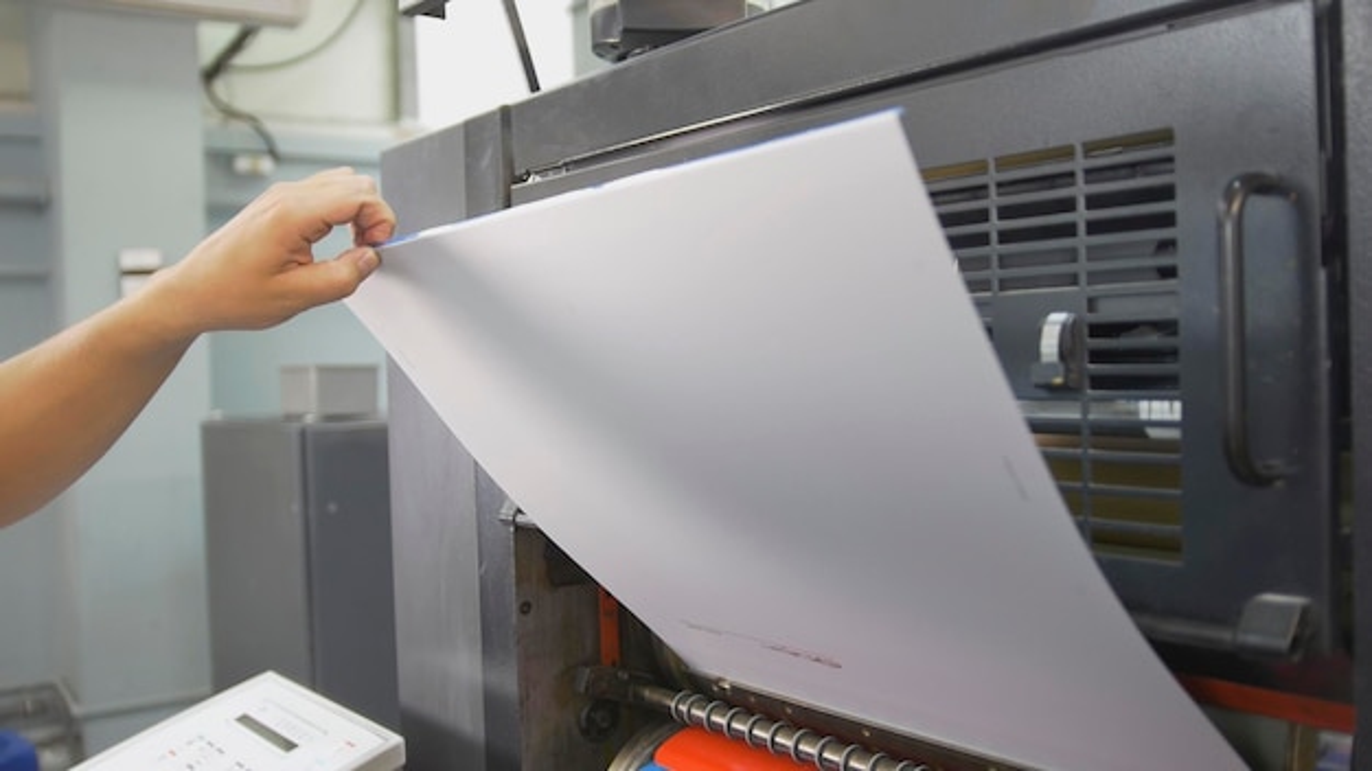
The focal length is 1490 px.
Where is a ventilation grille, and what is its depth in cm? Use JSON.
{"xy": [1127, 318], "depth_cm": 110.3}
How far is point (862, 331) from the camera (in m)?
1.017
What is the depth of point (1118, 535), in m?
1.139
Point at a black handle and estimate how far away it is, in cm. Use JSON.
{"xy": [1237, 325], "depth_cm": 101.6}
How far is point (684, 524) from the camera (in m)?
1.273
